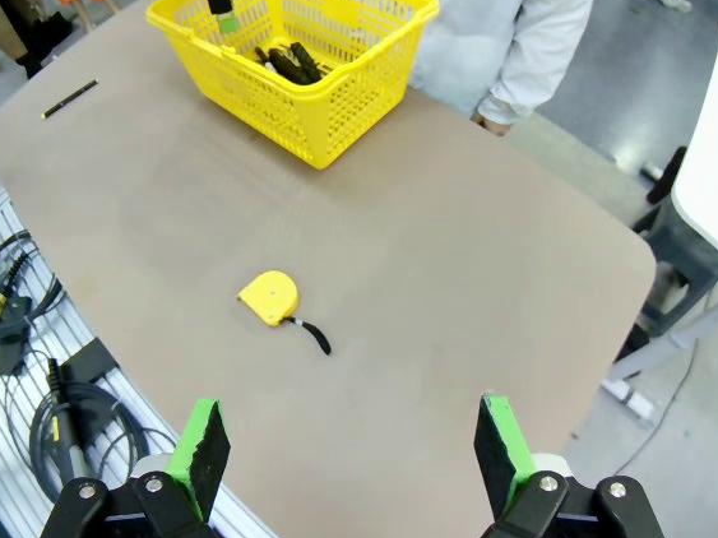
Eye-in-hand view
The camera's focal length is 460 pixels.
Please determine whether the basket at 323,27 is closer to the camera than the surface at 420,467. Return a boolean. False
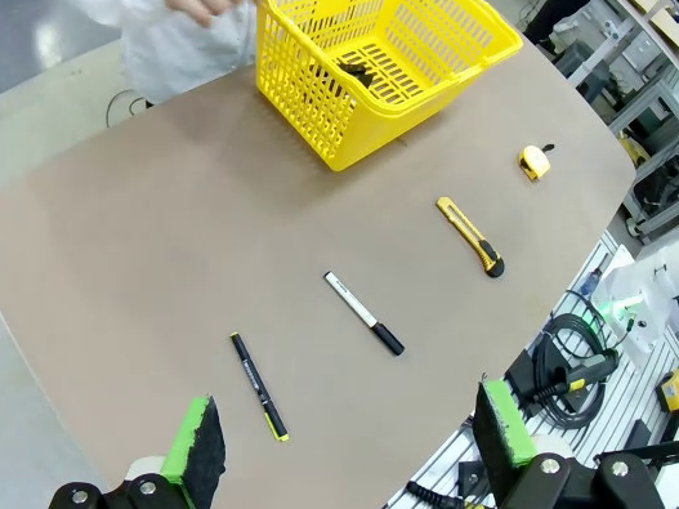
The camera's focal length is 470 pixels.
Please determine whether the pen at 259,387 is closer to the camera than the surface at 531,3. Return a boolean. True
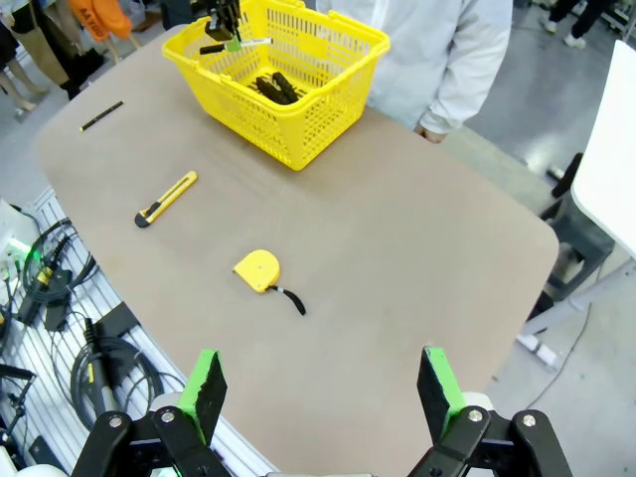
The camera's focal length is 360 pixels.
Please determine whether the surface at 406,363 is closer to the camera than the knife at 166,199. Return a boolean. True
